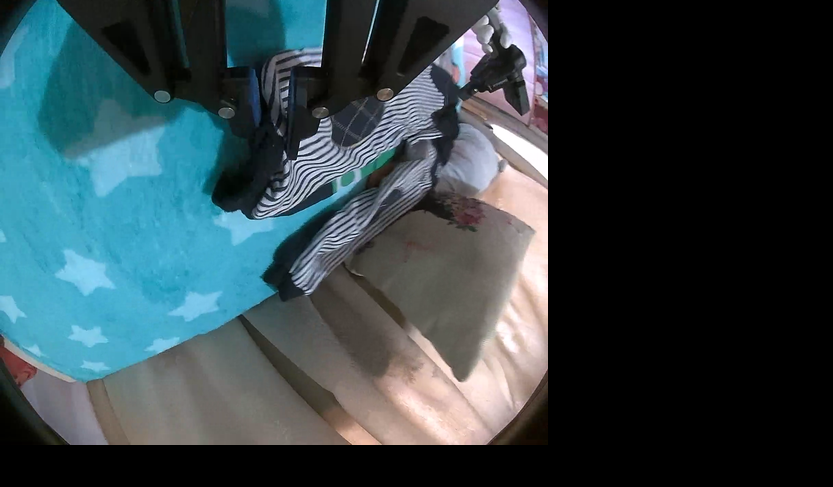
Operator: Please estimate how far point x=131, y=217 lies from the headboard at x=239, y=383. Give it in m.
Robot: ~0.247 m
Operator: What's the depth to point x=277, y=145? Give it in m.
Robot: ~0.104 m
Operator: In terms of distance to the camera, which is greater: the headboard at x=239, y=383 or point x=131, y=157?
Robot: the headboard at x=239, y=383
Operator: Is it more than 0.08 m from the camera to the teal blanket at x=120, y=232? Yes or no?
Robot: yes
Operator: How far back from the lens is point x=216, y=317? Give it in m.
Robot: ~0.240 m
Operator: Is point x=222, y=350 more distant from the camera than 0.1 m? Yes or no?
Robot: yes
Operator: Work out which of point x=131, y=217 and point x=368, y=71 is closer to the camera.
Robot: point x=368, y=71
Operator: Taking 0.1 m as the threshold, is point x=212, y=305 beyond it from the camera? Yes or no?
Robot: yes
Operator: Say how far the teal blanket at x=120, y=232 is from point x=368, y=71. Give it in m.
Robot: ~0.176 m
